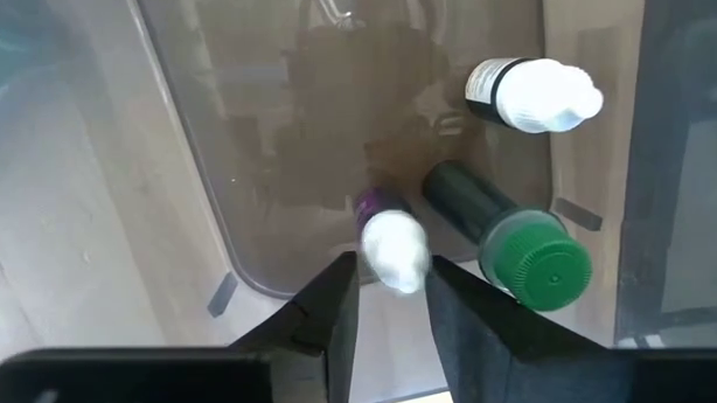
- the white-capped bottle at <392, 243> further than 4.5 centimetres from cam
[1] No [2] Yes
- [2] Yes
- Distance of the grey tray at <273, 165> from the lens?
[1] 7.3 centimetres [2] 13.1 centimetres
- [2] 13.1 centimetres
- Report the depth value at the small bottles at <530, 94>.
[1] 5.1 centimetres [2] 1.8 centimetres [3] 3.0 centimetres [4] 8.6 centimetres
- [4] 8.6 centimetres
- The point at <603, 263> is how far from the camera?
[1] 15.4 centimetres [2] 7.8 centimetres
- [1] 15.4 centimetres
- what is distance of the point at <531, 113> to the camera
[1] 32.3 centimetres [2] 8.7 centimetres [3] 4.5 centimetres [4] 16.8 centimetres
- [2] 8.7 centimetres
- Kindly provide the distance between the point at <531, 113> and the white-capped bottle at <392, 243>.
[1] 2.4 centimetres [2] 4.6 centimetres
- [2] 4.6 centimetres
